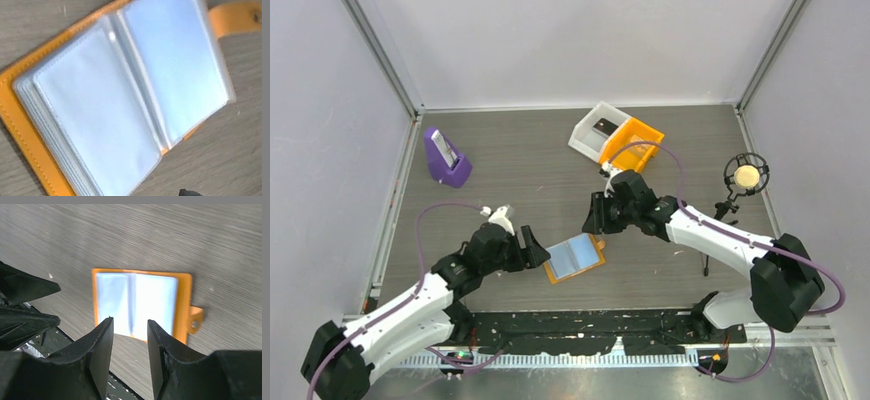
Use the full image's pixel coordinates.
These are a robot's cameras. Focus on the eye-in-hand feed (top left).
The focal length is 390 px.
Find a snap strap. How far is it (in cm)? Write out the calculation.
Pixel: (239, 17)
Opposite edges: (237, 2), (242, 32)
Size in pixels = √((242 − 237)² + (32 − 2)²) = 30 px
Physical size ≈ 2.1 cm
Depth = focal length × physical size / size in pixels = 390 × 2.1 / 30 = 27.3 cm
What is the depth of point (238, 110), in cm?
31.4
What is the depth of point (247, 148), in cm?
33.0
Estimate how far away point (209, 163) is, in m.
0.30
